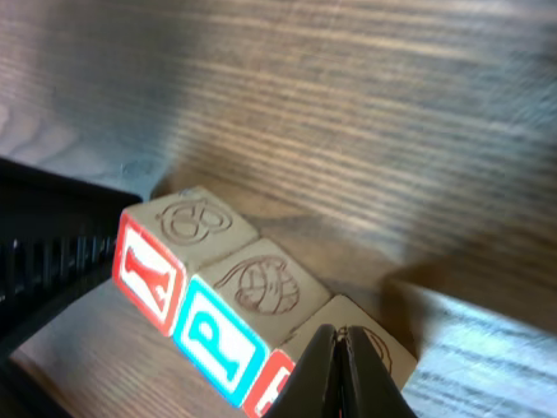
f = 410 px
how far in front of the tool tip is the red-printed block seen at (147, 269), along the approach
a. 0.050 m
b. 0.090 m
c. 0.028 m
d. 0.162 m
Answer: c
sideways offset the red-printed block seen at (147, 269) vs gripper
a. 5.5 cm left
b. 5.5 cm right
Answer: a
